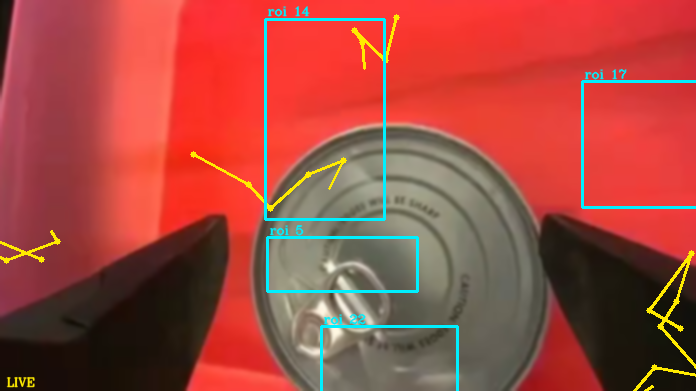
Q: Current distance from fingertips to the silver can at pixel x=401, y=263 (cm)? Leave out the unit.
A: 1.9
